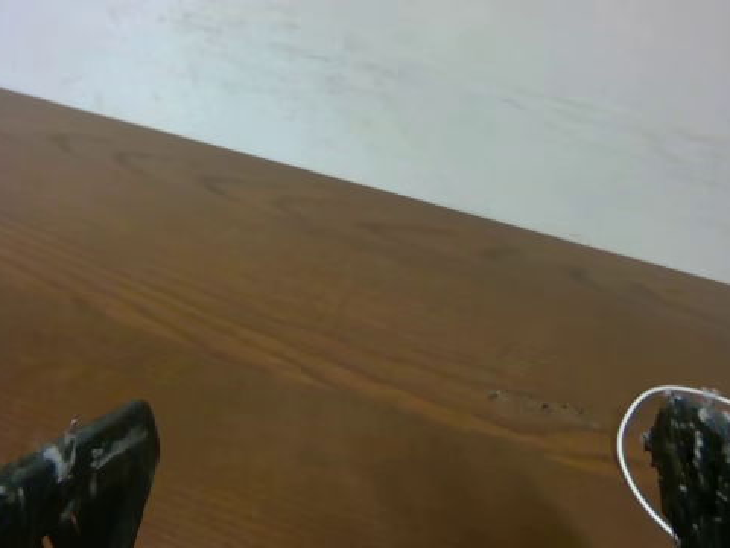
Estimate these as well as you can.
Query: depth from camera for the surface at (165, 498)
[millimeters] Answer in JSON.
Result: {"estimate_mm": 253}
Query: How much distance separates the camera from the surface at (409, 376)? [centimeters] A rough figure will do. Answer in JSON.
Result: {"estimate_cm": 35}
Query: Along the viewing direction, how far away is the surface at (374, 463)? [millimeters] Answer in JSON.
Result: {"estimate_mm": 287}
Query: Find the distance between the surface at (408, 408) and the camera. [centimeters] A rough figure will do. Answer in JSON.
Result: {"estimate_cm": 33}
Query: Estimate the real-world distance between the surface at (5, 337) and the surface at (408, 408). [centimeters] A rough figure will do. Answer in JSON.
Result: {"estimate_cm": 26}
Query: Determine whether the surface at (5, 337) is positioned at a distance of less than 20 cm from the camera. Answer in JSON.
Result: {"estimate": false}
